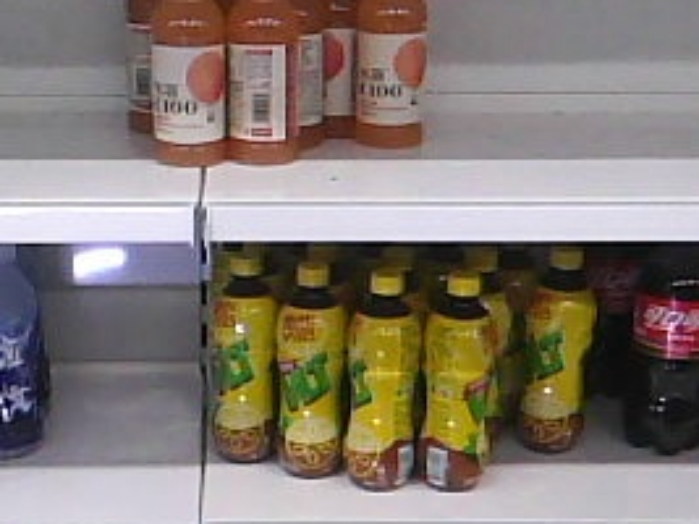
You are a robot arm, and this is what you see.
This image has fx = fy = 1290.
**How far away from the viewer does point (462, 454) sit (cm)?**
It's about 119cm away.

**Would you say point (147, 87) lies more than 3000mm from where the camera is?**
nope

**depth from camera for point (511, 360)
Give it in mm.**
Close to 1286mm.

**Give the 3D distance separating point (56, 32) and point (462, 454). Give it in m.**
My estimate is 0.59m.

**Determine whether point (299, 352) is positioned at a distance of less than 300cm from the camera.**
yep

